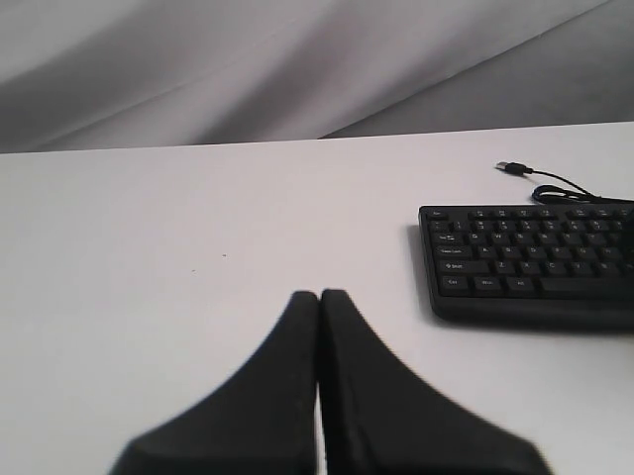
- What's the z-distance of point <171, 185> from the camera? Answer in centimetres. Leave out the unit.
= 56.8
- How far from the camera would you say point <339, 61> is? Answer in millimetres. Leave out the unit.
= 773
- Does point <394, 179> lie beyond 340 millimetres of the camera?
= Yes.
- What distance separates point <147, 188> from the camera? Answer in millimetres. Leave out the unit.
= 565
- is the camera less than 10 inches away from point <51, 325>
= No.
